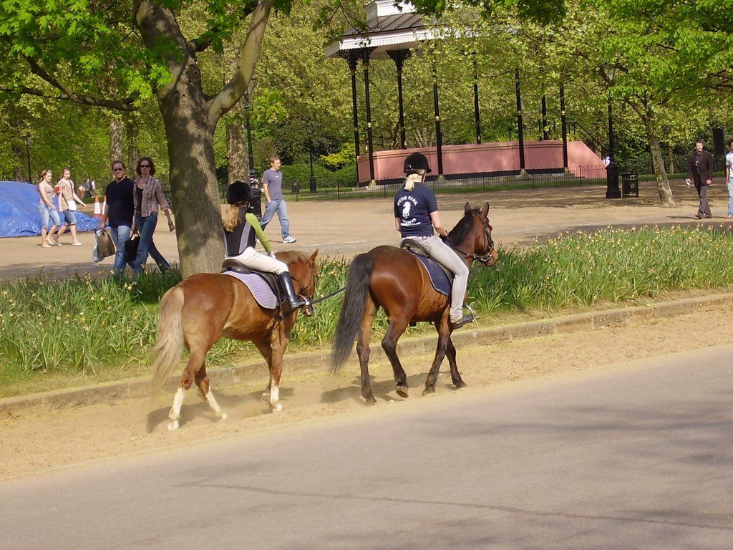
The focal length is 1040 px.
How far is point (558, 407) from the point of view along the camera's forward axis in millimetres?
9359

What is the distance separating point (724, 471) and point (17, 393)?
696 centimetres

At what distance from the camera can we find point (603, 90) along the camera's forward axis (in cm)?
4153

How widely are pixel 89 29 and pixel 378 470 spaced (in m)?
6.48

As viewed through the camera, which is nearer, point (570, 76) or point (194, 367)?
point (194, 367)

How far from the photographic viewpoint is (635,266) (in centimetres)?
1529

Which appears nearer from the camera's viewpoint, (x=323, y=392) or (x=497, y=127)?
(x=323, y=392)

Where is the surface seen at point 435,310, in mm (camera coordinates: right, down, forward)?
(715, 367, 10750)

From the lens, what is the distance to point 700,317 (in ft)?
48.1

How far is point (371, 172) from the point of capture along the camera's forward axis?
54.4m

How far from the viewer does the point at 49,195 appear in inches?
1095

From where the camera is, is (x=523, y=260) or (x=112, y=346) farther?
(x=523, y=260)

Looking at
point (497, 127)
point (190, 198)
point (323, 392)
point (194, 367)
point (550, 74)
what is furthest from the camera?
point (497, 127)

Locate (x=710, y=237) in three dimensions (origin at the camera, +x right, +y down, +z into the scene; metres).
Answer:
(5.95, -0.65, 17.97)

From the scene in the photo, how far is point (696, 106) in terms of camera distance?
32625 mm

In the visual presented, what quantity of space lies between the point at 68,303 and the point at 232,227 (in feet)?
10.8

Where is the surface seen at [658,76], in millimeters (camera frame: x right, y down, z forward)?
(6239, -4223, 22172)

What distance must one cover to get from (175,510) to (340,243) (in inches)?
694

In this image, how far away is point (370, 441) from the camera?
8.48m

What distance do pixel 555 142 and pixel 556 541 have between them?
50473 millimetres

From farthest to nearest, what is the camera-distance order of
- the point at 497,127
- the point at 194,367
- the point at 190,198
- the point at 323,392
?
the point at 497,127 > the point at 190,198 > the point at 323,392 > the point at 194,367

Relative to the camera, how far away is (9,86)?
42.9ft

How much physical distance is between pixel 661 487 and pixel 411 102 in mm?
64839
